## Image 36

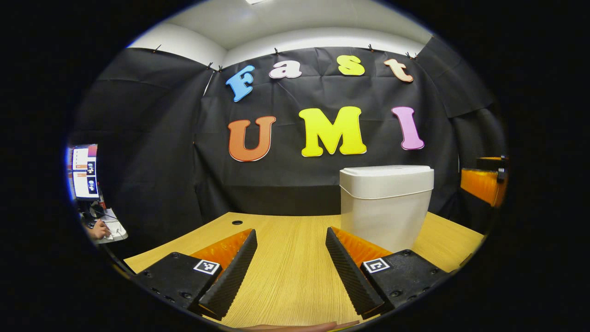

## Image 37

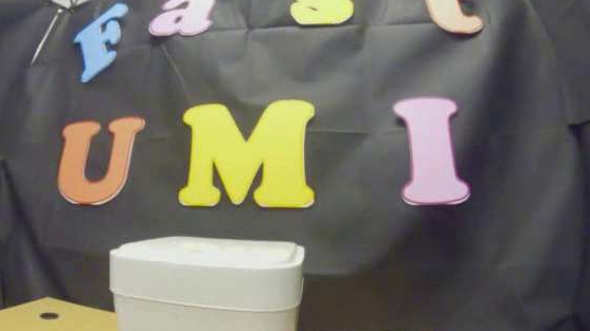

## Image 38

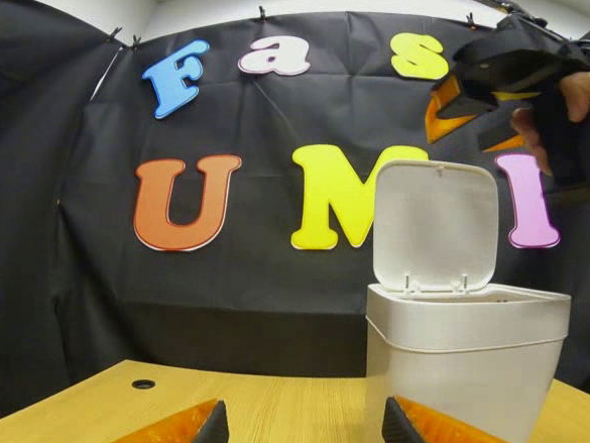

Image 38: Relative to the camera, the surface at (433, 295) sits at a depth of 37.4 centimetres.
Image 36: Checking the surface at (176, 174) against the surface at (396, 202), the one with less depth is the surface at (396, 202).
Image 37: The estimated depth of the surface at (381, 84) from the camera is 83.9 centimetres.
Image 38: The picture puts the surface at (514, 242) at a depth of 67.8 centimetres.
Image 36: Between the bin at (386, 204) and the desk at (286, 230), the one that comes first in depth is the bin.
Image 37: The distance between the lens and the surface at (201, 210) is 83.0 centimetres.
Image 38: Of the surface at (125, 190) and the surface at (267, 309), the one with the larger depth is the surface at (125, 190).
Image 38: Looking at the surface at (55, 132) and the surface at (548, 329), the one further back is the surface at (55, 132).
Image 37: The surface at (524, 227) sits 69.6 centimetres from the camera.
